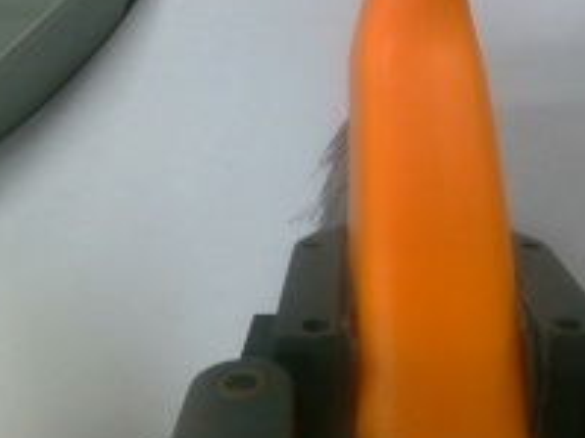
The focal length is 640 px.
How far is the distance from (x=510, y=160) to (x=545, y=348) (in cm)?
9.0

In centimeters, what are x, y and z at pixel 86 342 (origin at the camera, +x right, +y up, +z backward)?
(-5.9, -3.6, -19.0)

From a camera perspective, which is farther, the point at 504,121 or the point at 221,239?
the point at 221,239

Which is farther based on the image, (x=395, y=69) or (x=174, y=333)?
(x=174, y=333)

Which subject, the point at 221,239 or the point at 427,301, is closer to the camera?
the point at 427,301

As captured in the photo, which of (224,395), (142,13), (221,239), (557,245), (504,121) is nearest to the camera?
(224,395)

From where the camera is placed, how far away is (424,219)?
0.277ft

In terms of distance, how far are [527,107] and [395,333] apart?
0.102m

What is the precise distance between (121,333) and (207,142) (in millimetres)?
65

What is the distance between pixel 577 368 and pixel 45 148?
22.1 centimetres

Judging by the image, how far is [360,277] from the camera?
0.284 feet

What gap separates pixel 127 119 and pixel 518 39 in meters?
0.136

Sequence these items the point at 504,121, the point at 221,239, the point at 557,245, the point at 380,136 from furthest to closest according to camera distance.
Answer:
the point at 221,239 > the point at 504,121 > the point at 557,245 > the point at 380,136

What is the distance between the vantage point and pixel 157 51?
0.248m

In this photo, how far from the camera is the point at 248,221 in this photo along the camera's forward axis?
0.602 feet

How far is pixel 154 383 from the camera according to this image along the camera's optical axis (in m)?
0.171

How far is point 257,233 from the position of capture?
180 millimetres

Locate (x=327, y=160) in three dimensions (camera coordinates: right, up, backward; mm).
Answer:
(10, 16, -181)

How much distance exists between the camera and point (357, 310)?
8.5 centimetres

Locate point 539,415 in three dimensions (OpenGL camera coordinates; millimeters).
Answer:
(30, -24, -74)

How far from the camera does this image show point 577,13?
166 mm

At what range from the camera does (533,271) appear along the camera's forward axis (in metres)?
0.087

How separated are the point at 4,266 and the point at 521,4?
0.605 feet
